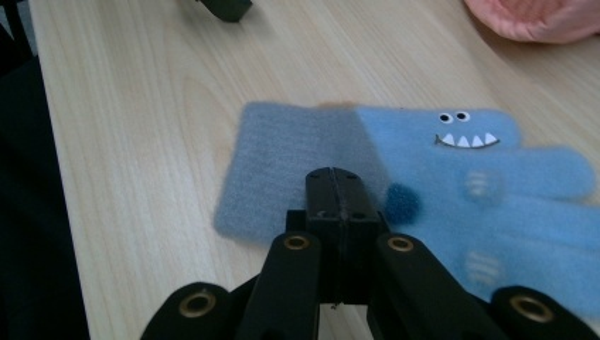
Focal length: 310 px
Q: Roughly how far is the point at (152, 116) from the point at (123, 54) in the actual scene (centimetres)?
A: 4.7 centimetres
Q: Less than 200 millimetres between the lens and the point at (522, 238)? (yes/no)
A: Yes
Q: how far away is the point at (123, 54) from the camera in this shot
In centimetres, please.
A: 16.1 centimetres
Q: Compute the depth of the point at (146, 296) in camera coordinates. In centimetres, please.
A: 11.3 centimetres
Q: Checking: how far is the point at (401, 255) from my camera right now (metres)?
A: 0.065 metres
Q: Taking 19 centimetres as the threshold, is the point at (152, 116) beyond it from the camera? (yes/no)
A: No
